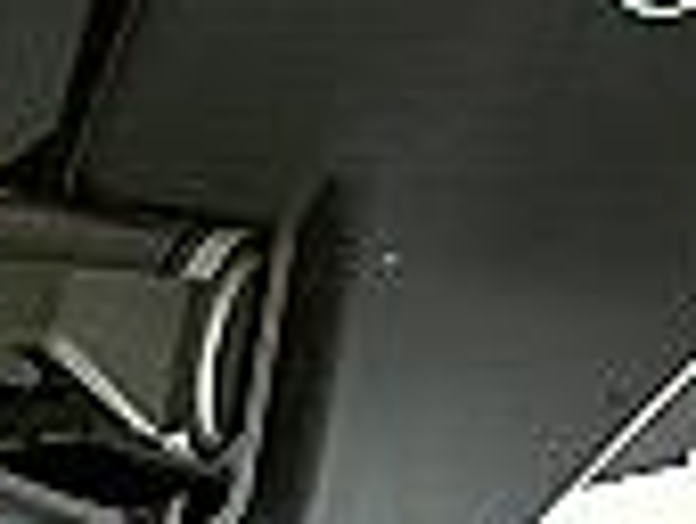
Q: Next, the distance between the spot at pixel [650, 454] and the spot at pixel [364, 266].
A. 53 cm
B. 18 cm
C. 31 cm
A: B
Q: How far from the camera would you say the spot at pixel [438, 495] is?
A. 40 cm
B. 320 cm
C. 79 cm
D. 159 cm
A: A
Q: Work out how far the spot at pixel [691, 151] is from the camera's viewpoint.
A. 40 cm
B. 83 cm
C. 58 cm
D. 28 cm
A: A
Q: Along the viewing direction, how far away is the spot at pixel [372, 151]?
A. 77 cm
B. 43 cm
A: B
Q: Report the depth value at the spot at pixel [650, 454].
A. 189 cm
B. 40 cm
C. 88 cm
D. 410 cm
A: B
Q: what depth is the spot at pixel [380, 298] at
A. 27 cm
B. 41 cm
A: B
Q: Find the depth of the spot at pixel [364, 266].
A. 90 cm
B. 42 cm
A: B
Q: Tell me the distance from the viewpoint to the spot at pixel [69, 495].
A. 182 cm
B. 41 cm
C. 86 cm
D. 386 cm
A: B
